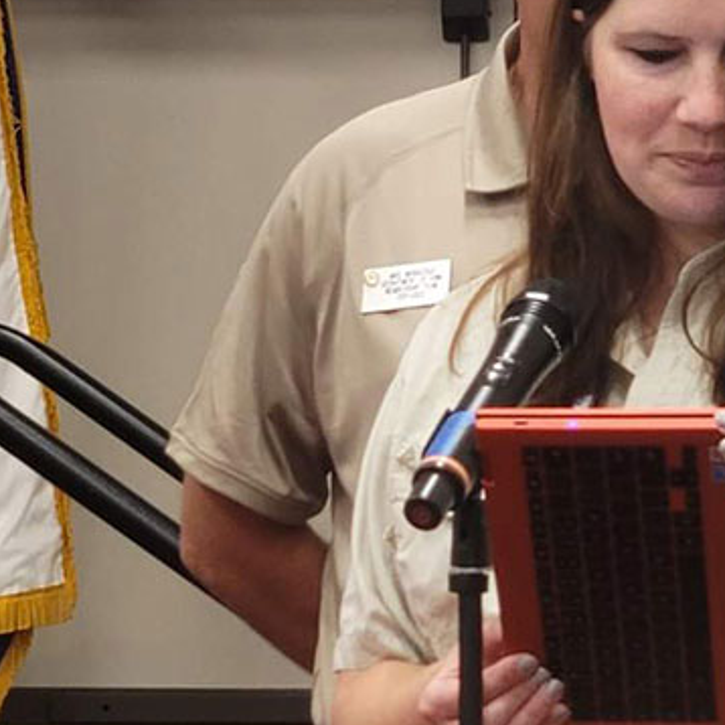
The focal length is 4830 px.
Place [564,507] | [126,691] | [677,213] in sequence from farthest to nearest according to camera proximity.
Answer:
[126,691] > [677,213] > [564,507]

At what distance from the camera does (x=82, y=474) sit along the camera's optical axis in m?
5.37

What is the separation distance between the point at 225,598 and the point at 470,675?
2280 millimetres

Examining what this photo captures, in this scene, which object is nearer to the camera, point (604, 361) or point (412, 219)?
point (604, 361)

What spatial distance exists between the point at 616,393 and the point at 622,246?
11 centimetres

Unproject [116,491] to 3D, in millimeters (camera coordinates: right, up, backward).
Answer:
(-272, -142, -5337)

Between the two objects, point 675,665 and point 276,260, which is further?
point 276,260

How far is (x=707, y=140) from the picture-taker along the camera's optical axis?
2688 millimetres

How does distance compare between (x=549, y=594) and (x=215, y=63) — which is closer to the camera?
(x=549, y=594)

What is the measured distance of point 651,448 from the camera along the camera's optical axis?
2.26 meters

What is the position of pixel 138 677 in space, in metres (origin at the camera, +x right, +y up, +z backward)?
(-0.34, -0.48, -7.40)

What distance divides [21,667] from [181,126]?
87cm

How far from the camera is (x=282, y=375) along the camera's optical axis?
14.4ft

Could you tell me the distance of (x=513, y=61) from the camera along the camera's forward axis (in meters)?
4.28

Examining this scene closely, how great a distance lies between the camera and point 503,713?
246 centimetres

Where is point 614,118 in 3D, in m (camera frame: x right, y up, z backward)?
(0.14, 0.14, -2.76)

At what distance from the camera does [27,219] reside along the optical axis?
688 centimetres

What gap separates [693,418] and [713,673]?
9.0 inches

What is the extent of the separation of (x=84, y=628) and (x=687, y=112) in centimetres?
483

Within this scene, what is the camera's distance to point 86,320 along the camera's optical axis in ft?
24.3

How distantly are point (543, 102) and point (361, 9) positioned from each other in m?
4.34

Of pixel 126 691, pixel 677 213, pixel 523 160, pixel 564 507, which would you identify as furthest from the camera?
pixel 126 691

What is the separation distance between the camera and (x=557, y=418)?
2248mm
